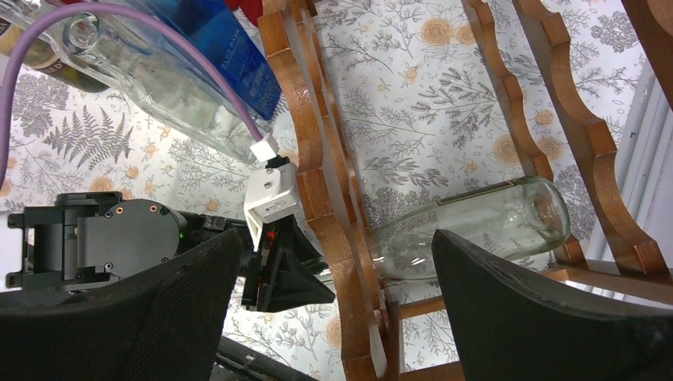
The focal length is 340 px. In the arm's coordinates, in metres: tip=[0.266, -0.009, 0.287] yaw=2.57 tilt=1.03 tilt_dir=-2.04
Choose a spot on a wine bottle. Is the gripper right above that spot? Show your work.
Wine bottle: at (484, 222)
Going straight down, the gripper lands at: (352, 238)
Gap right in the image ≈ 0.112 m
Gap up in the image ≈ 0.018 m
Image right, in the arm's axes = (cos(yaw), sin(yaw)) = (cos(2.57), sin(2.57)) = (-0.841, 0.541)
Image up, in the arm's axes = (-sin(yaw), cos(yaw)) = (-0.541, -0.841)
Move = gap right * image right + gap up * image up = 0.112 * (-0.841, 0.541) + 0.018 * (-0.541, -0.841) = (-0.104, 0.045) m
Target = tip + move = (0.266, -0.009) + (-0.104, 0.045) = (0.162, 0.036) m
Length of the move = sqrt((-0.104)^2 + 0.045^2) = 0.113 m
Lined up (within 0.02 m)? 0.113 >= 0.02, so no
